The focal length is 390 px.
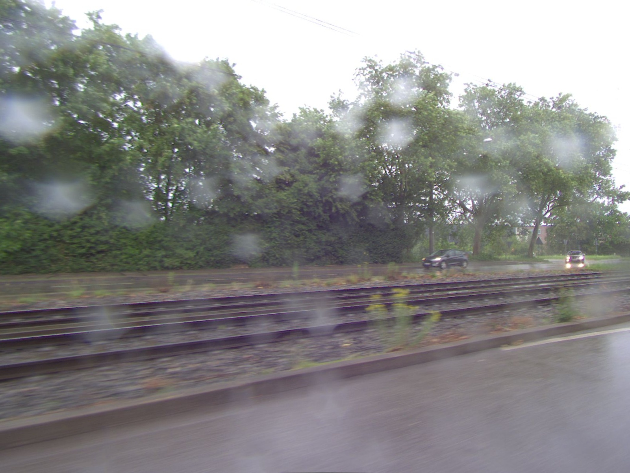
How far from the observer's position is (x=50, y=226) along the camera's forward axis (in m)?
21.4

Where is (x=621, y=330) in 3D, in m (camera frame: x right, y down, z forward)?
(5.26, 1.54, 6.45)

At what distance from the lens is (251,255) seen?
27.4 meters

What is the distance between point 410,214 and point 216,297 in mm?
29590

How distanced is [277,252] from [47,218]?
13.6 meters

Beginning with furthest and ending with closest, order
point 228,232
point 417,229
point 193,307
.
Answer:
1. point 417,229
2. point 228,232
3. point 193,307

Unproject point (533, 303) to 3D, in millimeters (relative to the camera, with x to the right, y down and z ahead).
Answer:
(5375, 1580, 9338)

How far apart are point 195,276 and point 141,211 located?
16.7 ft

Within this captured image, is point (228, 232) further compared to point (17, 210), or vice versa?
point (228, 232)

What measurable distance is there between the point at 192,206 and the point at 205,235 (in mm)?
1983

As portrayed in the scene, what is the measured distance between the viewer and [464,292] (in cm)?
1059

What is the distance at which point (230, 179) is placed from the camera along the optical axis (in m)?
25.9

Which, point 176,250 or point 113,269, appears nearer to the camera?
point 113,269

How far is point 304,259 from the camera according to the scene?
2988cm

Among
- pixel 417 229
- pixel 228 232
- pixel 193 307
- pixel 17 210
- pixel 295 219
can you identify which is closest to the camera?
pixel 193 307

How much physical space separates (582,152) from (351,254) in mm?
31592

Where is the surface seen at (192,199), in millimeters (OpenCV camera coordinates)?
(-7931, -2285, 25407)

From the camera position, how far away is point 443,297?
10067mm

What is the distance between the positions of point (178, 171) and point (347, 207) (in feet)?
40.5

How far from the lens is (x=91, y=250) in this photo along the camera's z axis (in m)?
22.6

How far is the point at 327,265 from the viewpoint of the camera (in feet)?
88.5

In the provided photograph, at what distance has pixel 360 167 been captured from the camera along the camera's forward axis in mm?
29695

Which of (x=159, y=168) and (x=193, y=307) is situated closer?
(x=193, y=307)
